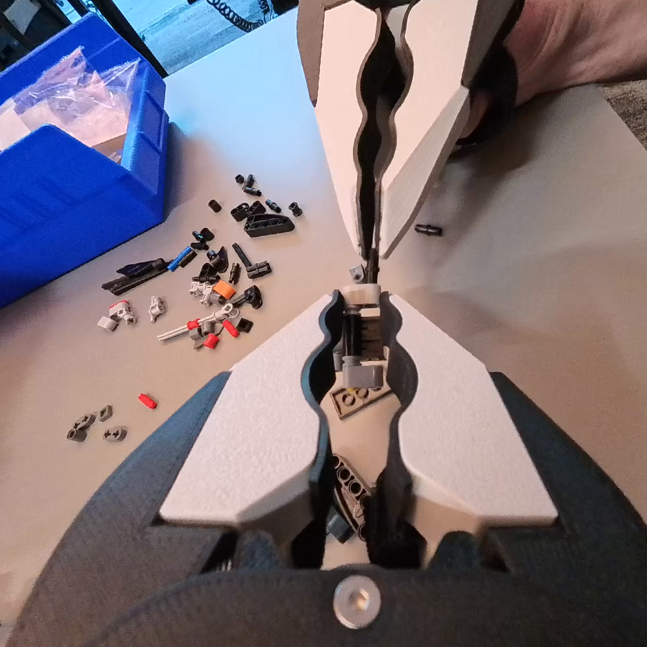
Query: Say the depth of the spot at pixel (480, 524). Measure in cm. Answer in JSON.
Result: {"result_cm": 6}
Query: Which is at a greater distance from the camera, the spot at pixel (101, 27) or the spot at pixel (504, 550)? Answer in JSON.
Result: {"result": "spot at pixel (101, 27)"}
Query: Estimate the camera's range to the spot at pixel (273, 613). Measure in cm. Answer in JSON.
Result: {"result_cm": 5}
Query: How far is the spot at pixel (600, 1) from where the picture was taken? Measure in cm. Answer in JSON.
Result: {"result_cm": 20}
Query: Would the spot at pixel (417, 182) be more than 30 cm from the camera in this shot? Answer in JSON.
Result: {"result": false}
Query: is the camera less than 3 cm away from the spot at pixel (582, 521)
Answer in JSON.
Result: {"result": false}
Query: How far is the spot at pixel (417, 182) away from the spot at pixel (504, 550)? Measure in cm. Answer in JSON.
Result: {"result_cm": 12}
